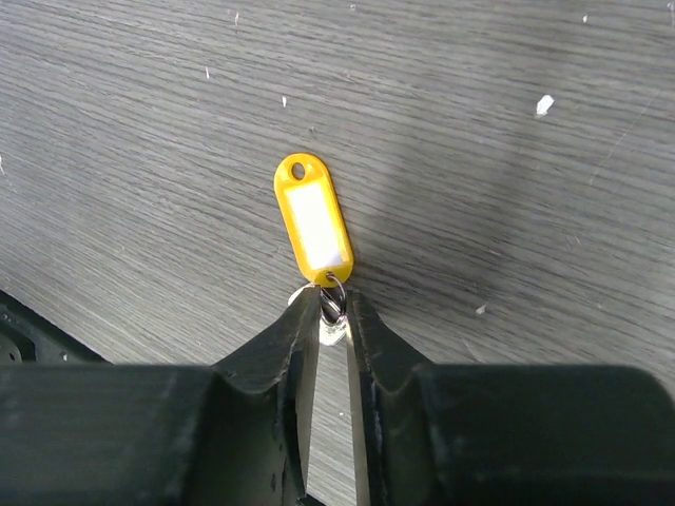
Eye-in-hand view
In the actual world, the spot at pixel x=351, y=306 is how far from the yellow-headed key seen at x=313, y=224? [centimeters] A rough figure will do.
3
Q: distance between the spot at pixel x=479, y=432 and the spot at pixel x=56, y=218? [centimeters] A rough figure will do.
26
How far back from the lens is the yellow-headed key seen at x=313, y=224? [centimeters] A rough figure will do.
14
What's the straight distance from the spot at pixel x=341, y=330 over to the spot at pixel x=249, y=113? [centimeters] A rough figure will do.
9
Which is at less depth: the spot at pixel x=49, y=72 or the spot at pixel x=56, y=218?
spot at pixel x=49, y=72
